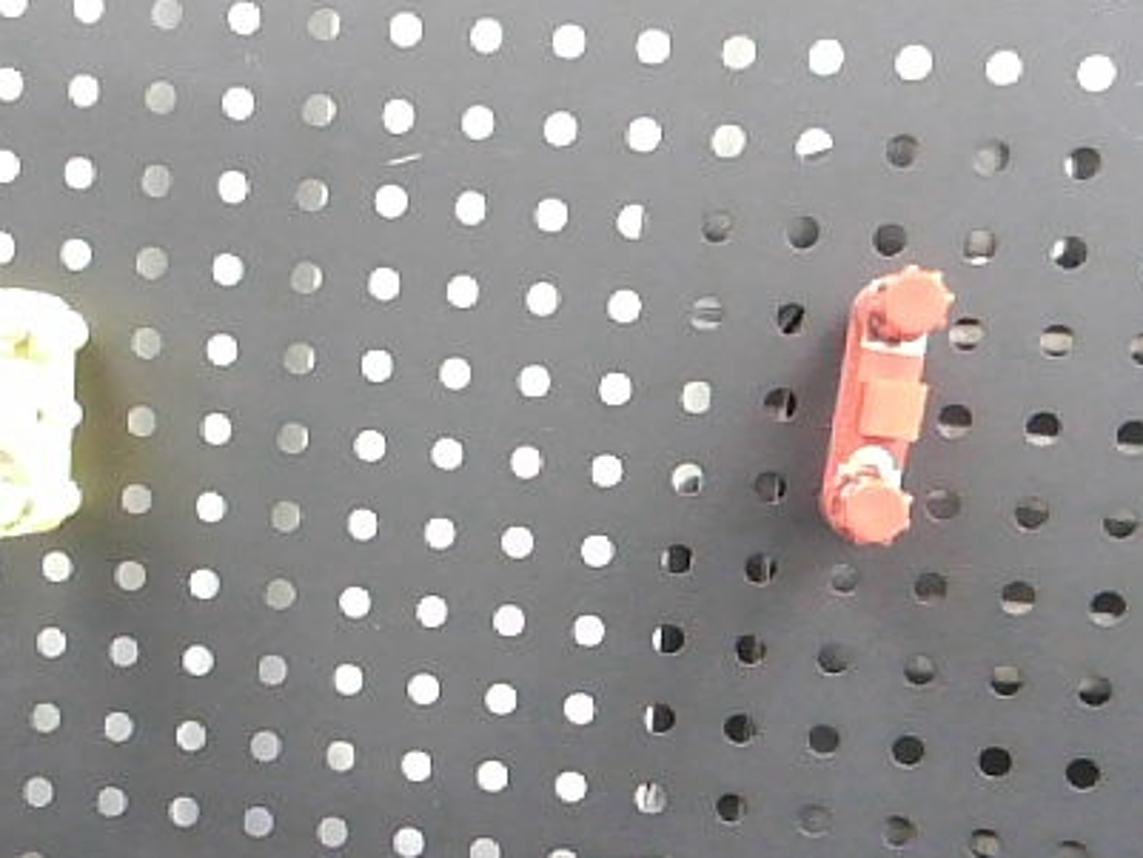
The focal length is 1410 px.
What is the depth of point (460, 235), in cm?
28.3
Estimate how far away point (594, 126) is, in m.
0.279
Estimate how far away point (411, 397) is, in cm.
28.6
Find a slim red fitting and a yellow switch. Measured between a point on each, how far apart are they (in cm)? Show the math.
Slim red fitting: pixel (882, 403), depth ≈ 25.4 cm
Yellow switch: pixel (12, 409), depth ≈ 27.4 cm
Difference in the image plane ≈ 16.2 cm
Depth difference = 27.4 - 25.4 = 2.0 cm
Straight-line distance = √(difference in the image plane² + depth difference²) = √(16.2² + 2.0²) = 16.3 cm
